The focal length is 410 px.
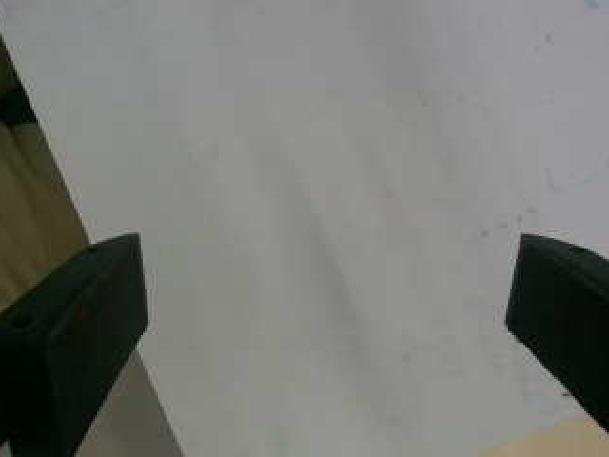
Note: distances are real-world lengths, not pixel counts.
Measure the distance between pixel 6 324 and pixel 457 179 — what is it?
0.216 metres

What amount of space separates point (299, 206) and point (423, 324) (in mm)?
95

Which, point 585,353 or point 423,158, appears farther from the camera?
point 423,158

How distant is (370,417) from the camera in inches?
9.17

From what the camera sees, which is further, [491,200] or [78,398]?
[491,200]

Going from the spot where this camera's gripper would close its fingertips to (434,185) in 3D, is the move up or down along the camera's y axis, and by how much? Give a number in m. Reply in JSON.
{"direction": "up", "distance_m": 0.032}

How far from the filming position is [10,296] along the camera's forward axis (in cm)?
31.9

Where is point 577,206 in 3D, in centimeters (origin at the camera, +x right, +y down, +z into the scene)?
(14.9, -1.2, 23.1)

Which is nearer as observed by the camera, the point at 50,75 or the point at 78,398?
the point at 78,398

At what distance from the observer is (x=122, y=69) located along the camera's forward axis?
22.0cm

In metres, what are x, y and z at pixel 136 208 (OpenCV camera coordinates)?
(-0.093, -0.011, 0.223)

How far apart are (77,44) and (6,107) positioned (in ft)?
0.851

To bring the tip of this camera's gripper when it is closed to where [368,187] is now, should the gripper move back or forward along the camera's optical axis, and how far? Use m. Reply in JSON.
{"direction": "forward", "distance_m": 0.115}

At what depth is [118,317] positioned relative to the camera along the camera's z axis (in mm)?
81

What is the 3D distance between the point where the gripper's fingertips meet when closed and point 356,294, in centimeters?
12.3

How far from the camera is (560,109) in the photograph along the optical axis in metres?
0.229

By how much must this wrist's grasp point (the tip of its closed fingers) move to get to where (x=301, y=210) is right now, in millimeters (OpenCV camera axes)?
(-6, -18, 114)

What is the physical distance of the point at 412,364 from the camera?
0.232 metres

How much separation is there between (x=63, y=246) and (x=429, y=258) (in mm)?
280

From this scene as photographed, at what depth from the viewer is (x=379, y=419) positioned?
0.233 m

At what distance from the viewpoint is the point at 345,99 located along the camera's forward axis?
22.5cm

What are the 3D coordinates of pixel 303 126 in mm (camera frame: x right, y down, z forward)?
(-1, -55, 225)

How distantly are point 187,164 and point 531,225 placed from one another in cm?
19.2

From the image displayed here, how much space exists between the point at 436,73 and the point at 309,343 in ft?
0.536

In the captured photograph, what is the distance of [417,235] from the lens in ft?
0.753
